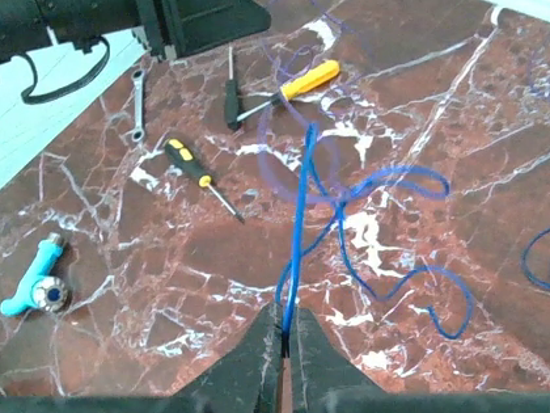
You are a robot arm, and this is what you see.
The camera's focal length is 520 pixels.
the point at <342, 312> vs the point at <21, 264> closest: The point at <342, 312>
depth reading for the point at <39, 331>: 58.2 cm
the point at <440, 316>–the point at <523, 180> distance: 14.6 cm
measured distance the point at <39, 331> to the point at <464, 22>: 58.7 cm
